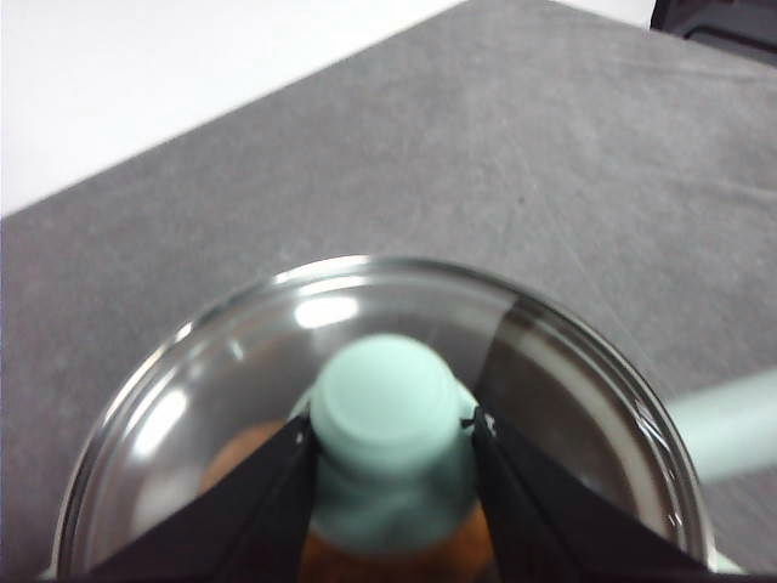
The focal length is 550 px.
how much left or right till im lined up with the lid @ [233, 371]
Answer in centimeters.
left: 5.4 centimeters
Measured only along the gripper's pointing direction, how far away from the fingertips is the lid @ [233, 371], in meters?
0.054 meters
